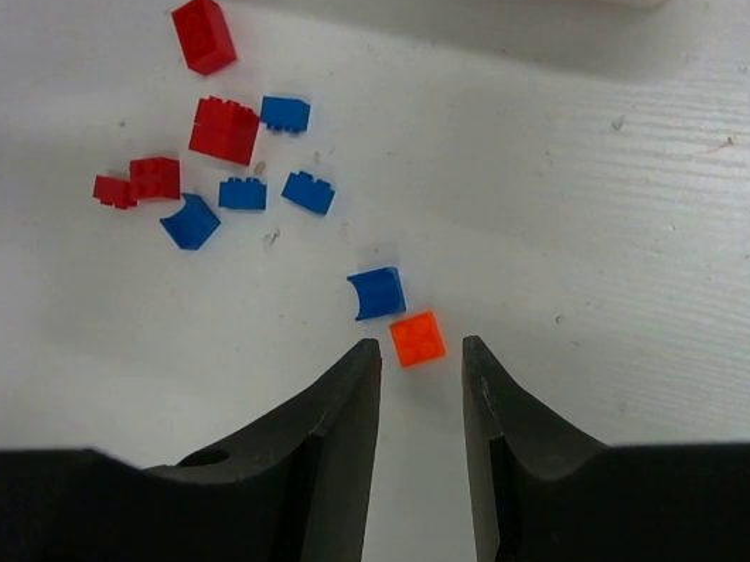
Would the orange brick at [416, 337] go between two walls 3.6 centimeters apart?
yes
Give the 3D distance separating the small blue brick at [313, 194] and the orange brick at [416, 337]. (in cm)
6.2 centimeters
